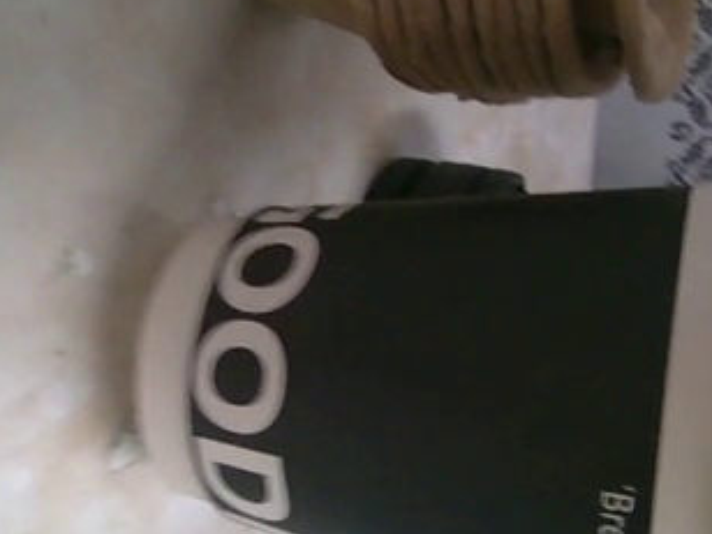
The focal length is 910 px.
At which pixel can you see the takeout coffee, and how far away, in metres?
(495, 394), 0.135 metres

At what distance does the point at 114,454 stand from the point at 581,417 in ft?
0.333

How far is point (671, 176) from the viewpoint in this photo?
2.104 feet

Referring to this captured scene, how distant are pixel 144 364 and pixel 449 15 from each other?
0.285 ft

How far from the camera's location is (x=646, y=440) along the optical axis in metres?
0.123

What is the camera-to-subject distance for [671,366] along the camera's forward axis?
12.3 centimetres

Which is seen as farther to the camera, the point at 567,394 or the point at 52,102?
the point at 52,102

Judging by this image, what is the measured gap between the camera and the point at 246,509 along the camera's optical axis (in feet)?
0.559

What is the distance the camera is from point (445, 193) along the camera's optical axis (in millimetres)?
282

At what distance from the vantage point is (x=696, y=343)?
0.399 feet

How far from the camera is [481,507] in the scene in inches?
5.37

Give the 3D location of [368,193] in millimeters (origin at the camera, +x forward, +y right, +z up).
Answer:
(285, 4, 23)

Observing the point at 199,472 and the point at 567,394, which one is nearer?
the point at 567,394

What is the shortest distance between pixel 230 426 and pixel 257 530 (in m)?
0.094

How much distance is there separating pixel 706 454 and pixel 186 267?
10.0cm

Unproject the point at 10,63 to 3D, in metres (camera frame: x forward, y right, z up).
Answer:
(0.150, -0.058, 0.034)

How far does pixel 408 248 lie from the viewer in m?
0.154

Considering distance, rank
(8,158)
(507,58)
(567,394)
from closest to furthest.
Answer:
(567,394)
(8,158)
(507,58)
